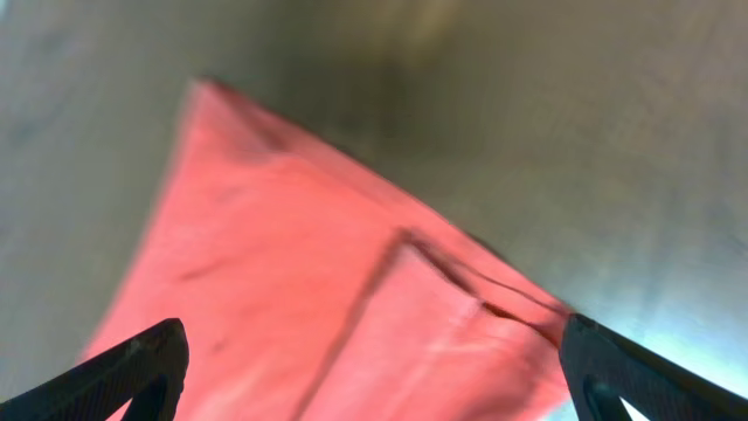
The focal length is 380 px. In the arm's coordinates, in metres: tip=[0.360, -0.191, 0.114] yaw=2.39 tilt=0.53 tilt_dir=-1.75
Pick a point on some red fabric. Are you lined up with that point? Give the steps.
Red fabric: at (359, 319)
Where the gripper would land: (438, 273)
Error right in the image ≈ -0.047 m
Error up in the image ≈ -0.030 m
Image right, in the arm's axes = (cos(yaw), sin(yaw)) = (cos(2.39), sin(2.39)) = (-0.731, 0.683)
Image up, in the arm's axes = (-sin(yaw), cos(yaw)) = (-0.683, -0.731)
Move = error right × image right + error up × image up = -0.047 × (-0.731, 0.683) + (-0.030) × (-0.683, -0.731) = (0.055, -0.010) m
Goal = tip + move = (0.360, -0.191) + (0.055, -0.010) = (0.415, -0.201) m
Length of the move = √(0.055² + (-0.010)²) = 0.056 m
Lined up (within 0.02 m)? 0.056 ≥ 0.02, so no
